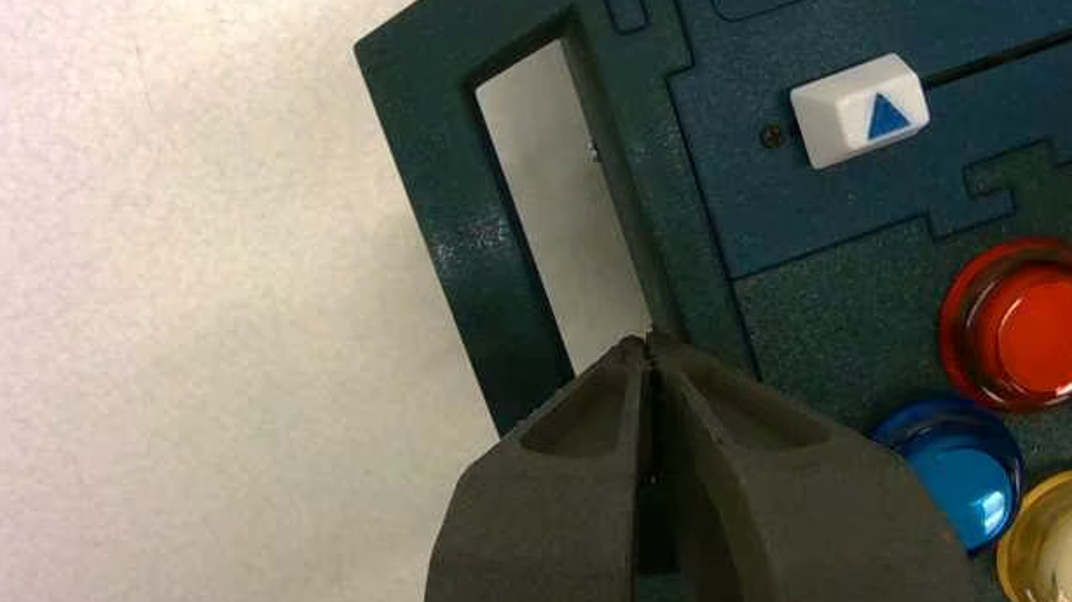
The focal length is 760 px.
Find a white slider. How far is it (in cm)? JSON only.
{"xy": [859, 110], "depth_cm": 11.9}
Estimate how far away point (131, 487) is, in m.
0.220
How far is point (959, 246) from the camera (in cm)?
13.5
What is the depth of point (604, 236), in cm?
22.0
